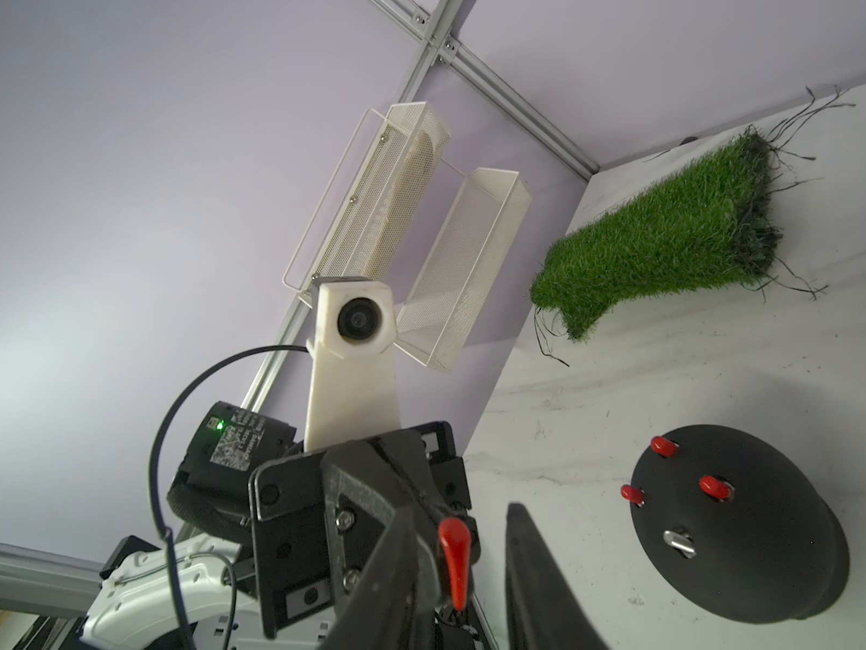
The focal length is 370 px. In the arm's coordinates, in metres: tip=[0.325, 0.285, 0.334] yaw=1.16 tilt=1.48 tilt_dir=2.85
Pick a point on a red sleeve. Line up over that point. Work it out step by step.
Red sleeve: at (456, 554)
Spot straight below the gripper: below the picture
Offset right in the picture ≈ -0.009 m
Offset up in the picture ≈ -0.002 m
Picture right, in the arm's axes = (cos(yaw), sin(yaw)) = (cos(1.16), sin(1.16)) = (0.399, 0.917)
Picture up, in the arm's axes = (-sin(yaw), cos(yaw)) = (-0.917, 0.399)
Move = offset right × picture right + offset up × picture up = -0.009 × (0.399, 0.917) + (-0.002) × (-0.917, 0.399) = (-0.002, -0.009) m
Goal = tip + move = (0.325, 0.285) + (-0.002, -0.009) = (0.323, 0.276) m
Distance to move = √((-0.002)² + (-0.009)²) = 0.009 m
Lined up to begin with (within 0.02 m)? 0.009 < 0.02, so yes
